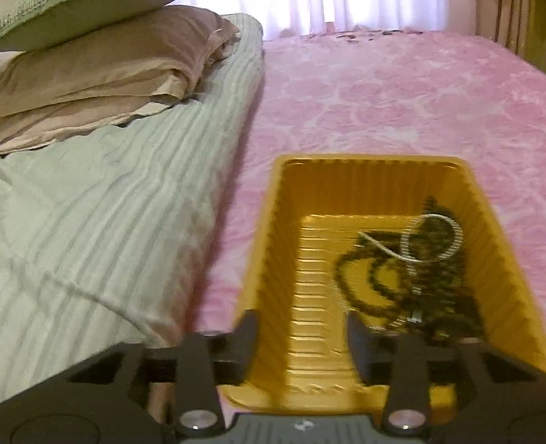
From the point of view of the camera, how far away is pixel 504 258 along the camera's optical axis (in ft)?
0.758

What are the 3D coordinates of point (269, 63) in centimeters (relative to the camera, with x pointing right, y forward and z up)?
(-1.7, 95.0, 45.4)

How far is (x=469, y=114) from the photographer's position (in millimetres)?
577

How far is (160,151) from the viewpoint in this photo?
37.5cm

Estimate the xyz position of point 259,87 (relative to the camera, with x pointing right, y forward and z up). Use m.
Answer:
(-0.035, 0.794, 0.315)

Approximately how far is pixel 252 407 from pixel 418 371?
130 mm

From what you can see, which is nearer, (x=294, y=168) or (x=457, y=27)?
(x=294, y=168)

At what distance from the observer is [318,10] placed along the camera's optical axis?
1.572 m

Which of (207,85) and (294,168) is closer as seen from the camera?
(294,168)

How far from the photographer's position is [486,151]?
0.466 metres

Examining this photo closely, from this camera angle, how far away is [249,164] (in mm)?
504

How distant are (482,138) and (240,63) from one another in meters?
0.486

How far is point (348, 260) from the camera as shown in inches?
12.94

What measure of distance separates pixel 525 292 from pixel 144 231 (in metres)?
0.292

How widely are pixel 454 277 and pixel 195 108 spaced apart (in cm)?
38.3

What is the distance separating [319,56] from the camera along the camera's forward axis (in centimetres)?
95.8

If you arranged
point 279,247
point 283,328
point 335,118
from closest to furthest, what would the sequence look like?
point 283,328 < point 279,247 < point 335,118

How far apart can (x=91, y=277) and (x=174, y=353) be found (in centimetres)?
16.5

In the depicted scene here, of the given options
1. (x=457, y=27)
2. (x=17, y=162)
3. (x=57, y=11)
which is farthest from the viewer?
(x=457, y=27)

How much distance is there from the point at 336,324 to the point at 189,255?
0.138m

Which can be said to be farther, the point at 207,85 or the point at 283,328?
the point at 207,85

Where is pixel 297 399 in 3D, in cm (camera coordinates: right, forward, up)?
(1.2, 17.7, -9.6)

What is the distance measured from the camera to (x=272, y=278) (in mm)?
269
